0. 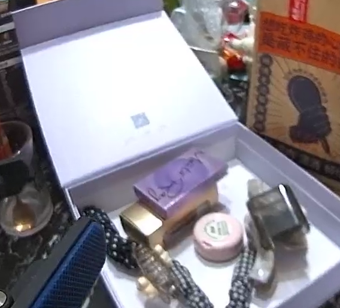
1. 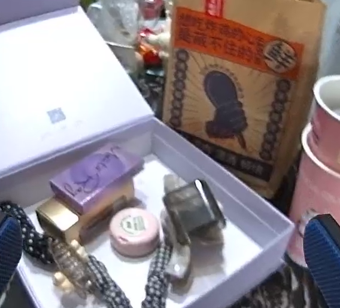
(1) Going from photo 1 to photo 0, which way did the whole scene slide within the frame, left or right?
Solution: right
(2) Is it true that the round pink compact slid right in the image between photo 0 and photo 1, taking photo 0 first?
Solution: no
